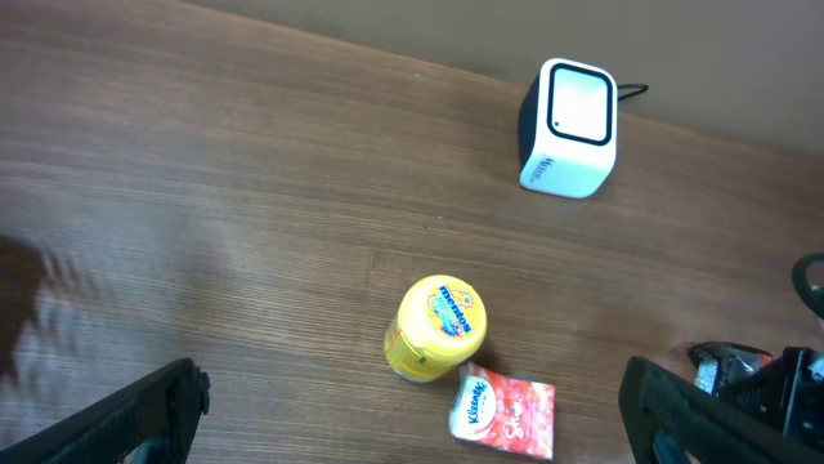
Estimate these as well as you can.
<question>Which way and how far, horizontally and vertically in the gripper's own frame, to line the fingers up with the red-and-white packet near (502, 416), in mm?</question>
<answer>Move 66 millimeters to the right and 179 millimeters down.</answer>
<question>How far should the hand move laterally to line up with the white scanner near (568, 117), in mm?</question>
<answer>About 158 millimeters to the right.</answer>
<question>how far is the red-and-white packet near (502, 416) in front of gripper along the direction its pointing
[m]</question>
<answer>Around 0.141 meters forward.</answer>
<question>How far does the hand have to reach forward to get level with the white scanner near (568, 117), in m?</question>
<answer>Approx. 0.359 meters.</answer>
